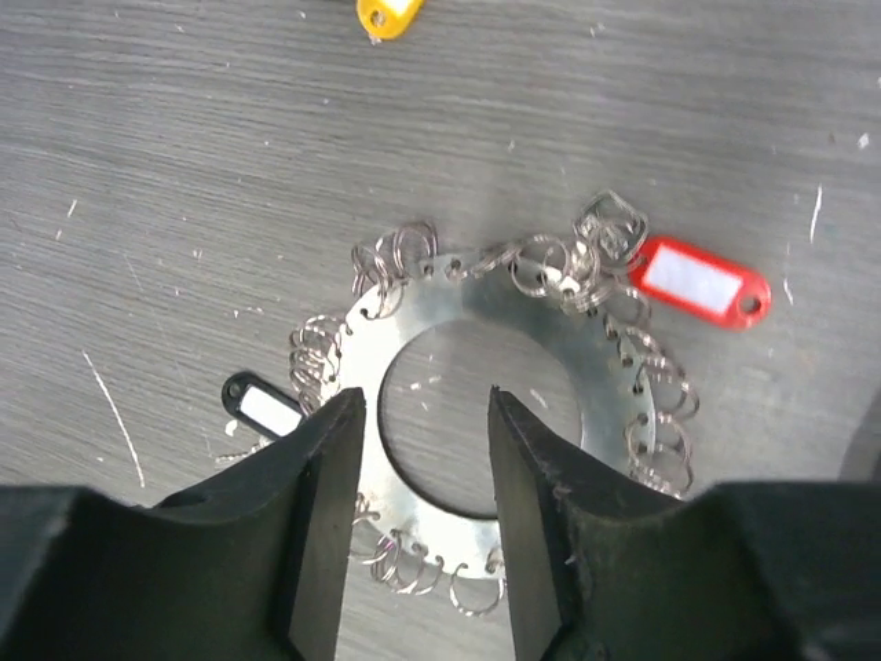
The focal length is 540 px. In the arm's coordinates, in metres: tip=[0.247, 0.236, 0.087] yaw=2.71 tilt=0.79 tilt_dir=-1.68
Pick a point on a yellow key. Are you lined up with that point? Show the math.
Yellow key: pixel (393, 24)
Where the gripper would land if it went straight down: (484, 357)
Gap right in the picture ≈ -0.034 m
Gap up in the picture ≈ 0.129 m
Picture right, in the arm's axes = (cos(yaw), sin(yaw)) = (cos(2.71), sin(2.71)) = (-0.908, 0.418)
Picture up, in the arm's axes = (-sin(yaw), cos(yaw)) = (-0.418, -0.908)
Move = gap right × picture right + gap up × picture up = -0.034 × (-0.908, 0.418) + 0.129 × (-0.418, -0.908) = (-0.023, -0.131) m
New position = tip + move = (0.247, 0.236) + (-0.023, -0.131) = (0.224, 0.105) m
Distance to move = √((-0.023)² + (-0.131)²) = 0.133 m
Lined up (within 0.02 m)? 0.133 ≥ 0.02, so no
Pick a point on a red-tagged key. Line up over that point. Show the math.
Red-tagged key: pixel (723, 292)
Where the gripper would land if it went straight down: (484, 357)
Gap right in the picture ≈ 0.086 m
Gap up in the picture ≈ 0.028 m
Picture right, in the arm's axes = (cos(yaw), sin(yaw)) = (cos(2.71), sin(2.71)) = (-0.908, 0.418)
Picture up, in the arm's axes = (-sin(yaw), cos(yaw)) = (-0.418, -0.908)
Move = gap right × picture right + gap up × picture up = 0.086 × (-0.908, 0.418) + 0.028 × (-0.418, -0.908) = (-0.090, 0.011) m
New position = tip + move = (0.247, 0.236) + (-0.090, 0.011) = (0.157, 0.247) m
Distance to move = √((-0.090)² + 0.011²) = 0.091 m
Lined up to begin with (within 0.02 m)? 0.091 ≥ 0.02, so no
